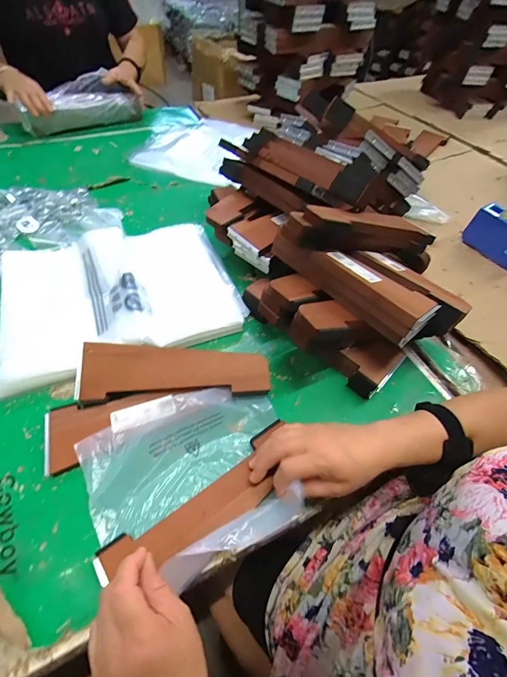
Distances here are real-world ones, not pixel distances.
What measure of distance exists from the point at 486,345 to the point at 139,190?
2.494 ft

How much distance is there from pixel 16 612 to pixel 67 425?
0.181 metres

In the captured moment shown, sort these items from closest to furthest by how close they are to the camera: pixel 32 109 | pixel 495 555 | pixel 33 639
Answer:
pixel 495 555
pixel 33 639
pixel 32 109

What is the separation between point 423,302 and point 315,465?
244 mm

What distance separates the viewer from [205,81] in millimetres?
1098

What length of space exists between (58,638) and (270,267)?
20.05 inches

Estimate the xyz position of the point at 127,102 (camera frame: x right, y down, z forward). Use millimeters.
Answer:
(-350, -655, 897)

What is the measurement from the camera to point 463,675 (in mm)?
188

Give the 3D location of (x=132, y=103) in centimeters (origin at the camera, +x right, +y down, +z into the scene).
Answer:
(-34.0, -66.2, 91.1)

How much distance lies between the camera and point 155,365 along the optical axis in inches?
17.14

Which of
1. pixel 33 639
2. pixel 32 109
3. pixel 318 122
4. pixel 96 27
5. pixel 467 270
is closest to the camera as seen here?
pixel 33 639

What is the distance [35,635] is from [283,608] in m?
0.302

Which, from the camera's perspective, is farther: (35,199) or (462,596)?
(35,199)

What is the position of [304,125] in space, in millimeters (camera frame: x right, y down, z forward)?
(90, -377, 573)

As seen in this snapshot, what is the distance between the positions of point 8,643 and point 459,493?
42.6 centimetres

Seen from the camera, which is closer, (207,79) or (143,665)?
(143,665)

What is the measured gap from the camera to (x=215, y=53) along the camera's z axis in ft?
3.366

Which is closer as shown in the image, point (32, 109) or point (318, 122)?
point (318, 122)

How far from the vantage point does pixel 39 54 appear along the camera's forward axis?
100.6 cm

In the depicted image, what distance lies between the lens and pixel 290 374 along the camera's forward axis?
1.608ft

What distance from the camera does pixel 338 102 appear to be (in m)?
0.642

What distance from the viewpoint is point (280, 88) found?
0.874 meters

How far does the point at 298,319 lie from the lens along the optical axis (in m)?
0.395
